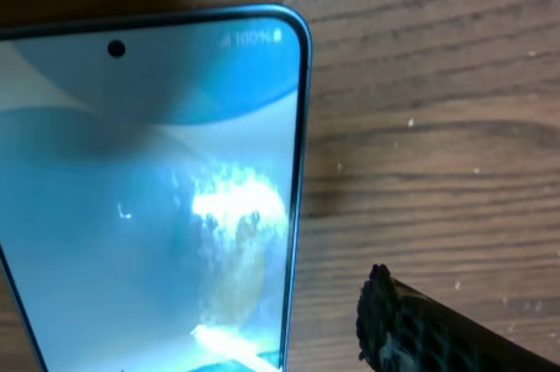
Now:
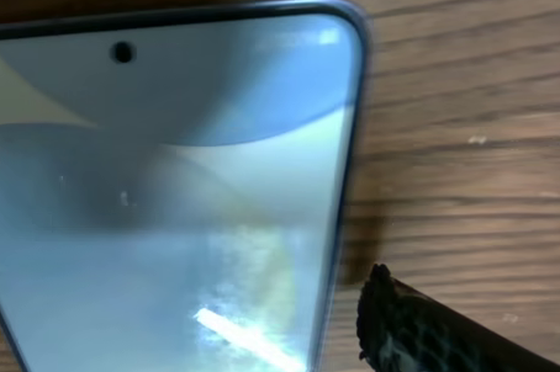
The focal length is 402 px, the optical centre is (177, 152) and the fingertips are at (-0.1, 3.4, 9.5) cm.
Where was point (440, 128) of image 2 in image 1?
[380, 113]
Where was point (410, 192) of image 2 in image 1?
[358, 169]
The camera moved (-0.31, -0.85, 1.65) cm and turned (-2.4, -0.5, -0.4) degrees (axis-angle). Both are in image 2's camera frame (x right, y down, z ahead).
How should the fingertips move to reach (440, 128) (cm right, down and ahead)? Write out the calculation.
Same point in image 1: (380, 113)
Lens distortion: small
With the camera's turn undone = (380, 113) rotated by (2.4, 0.5, 0.4) degrees = (386, 97)
Shift in x = 386 - 440 = -54 px
Pixels from centre = 386 - 177 = 209 px
Depth = (focal length * move right - pixels from centre * move ahead) / shift = (402 * (-0.31) - 209 * 1.65) / (-54) = (-124.62 - 344.85) / (-54) = -469.47 / (-54) = 8.7 cm
Right of the camera = (x - centre x) * depth / focal length = (440 - 177) * 8.7 / 402 = 5.7 cm
Down from the camera = (y - centre y) * depth / focal length = (128 - 152) * 8.7 / 402 = -0.5 cm
From the fingertips = (right, down, depth) - fingertips = (5.7, -0.5, 8.7) - (-0.1, 3.4, 9.5) = (5.8, -3.9, -0.8) cm
Between the fingers? no
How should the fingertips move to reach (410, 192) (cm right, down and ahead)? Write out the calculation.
Same point in image 1: (358, 169)
Lens distortion: small
With the camera's turn undone = (358, 169) rotated by (2.4, 0.5, 0.4) degrees = (362, 153)
Shift in x = 362 - 410 = -48 px
Pixels from centre = 362 - 177 = 185 px
Depth = (focal length * move right - pixels from centre * move ahead) / shift = (402 * (-0.31) - 185 * 1.65) / (-48) = (-124.62 - 305.25) / (-48) = -429.87 / (-48) = 9.0 cm
Right of the camera = (x - centre x) * depth / focal length = (410 - 177) * 9.0 / 402 = 5.2 cm
Down from the camera = (y - centre y) * depth / focal length = (192 - 152) * 9.0 / 402 = 0.9 cm
From the fingertips = (right, down, depth) - fingertips = (5.2, 0.9, 9.0) - (-0.1, 3.4, 9.5) = (5.3, -2.5, -0.5) cm
Between the fingers? no
